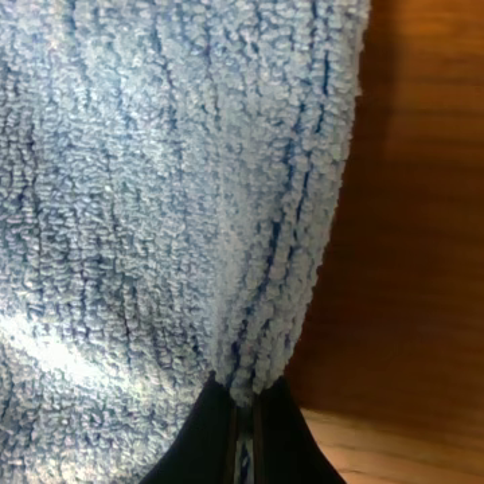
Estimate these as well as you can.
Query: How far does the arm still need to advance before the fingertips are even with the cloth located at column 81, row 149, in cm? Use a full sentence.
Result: The approach depth from the fingertips to the cloth is about 2.2 cm.
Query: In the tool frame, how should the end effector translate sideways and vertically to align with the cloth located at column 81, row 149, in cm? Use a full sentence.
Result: The alignment correction needed for the cloth located at column 81, row 149 in the gripper's frame is 3.5 cm left and 5.0 cm up.
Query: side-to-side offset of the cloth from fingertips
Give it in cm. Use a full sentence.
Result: To be in line with the cloth, the fingertips should slide 3.5 cm left.
